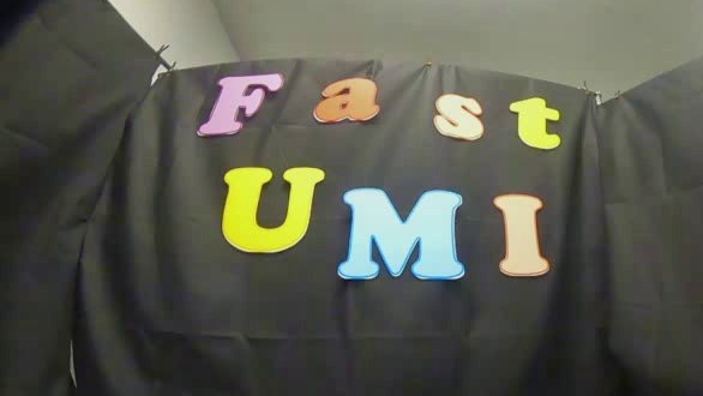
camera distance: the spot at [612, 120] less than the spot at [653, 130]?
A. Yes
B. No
B
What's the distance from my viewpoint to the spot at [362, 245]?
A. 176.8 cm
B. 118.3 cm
B
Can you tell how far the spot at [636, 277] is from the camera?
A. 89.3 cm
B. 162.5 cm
A
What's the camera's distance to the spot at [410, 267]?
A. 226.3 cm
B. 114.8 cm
B
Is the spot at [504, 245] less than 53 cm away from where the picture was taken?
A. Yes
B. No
B
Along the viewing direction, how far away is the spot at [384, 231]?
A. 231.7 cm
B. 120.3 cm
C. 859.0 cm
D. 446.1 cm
B
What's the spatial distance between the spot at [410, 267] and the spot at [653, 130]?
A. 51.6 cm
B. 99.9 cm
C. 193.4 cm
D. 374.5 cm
B
